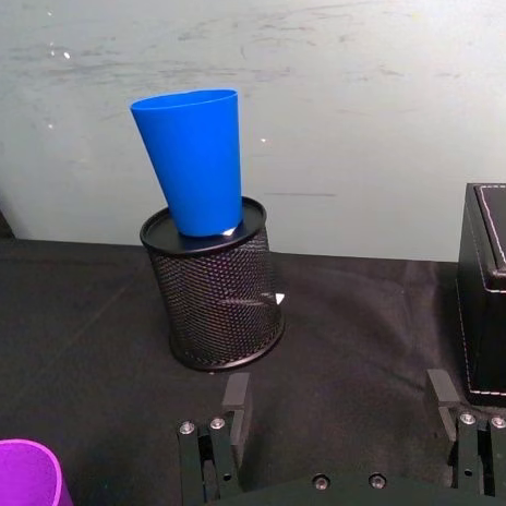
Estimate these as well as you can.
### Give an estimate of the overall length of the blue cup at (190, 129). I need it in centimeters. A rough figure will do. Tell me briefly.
That's around 9 centimeters.

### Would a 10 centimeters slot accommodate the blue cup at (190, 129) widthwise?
Yep

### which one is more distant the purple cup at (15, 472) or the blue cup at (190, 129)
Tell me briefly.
The blue cup, I'd say.

